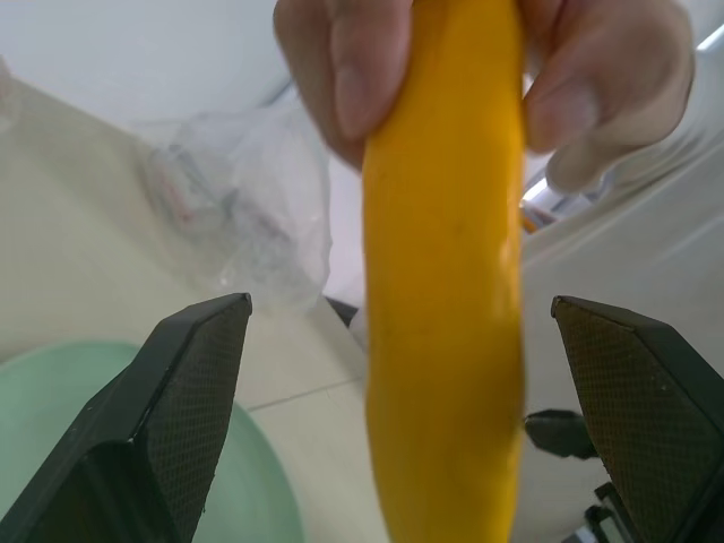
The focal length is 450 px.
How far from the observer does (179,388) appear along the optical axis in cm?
6.6

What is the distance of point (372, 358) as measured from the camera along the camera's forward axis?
3.77 inches

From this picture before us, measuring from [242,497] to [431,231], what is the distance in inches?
10.44

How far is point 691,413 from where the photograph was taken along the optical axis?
0.061 meters

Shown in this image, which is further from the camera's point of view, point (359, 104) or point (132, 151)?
point (132, 151)

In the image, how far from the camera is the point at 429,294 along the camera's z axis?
87 mm

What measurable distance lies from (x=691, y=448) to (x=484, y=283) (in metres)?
0.040

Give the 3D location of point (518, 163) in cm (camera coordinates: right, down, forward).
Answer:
(3.1, -2.2, 9.0)

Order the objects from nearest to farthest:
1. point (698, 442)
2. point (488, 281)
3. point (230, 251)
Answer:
point (698, 442) < point (488, 281) < point (230, 251)

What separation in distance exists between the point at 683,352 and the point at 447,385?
3.9 centimetres

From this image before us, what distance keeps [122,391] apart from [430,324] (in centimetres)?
5.3

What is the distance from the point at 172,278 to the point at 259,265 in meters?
0.117

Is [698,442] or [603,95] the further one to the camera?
[603,95]

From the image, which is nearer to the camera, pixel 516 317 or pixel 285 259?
pixel 516 317

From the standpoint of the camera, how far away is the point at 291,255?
51.2 cm

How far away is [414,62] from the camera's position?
0.091 metres

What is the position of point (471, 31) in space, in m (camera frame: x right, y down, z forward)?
(0.022, -0.049, 0.089)

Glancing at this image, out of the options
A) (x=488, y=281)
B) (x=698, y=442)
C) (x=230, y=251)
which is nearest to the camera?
(x=698, y=442)

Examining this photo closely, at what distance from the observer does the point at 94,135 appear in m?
0.497

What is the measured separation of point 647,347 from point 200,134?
51.3 cm

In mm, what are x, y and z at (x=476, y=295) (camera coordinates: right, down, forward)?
(22, 4, 86)

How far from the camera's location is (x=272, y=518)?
284 millimetres

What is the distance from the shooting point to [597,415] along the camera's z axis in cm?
8.5
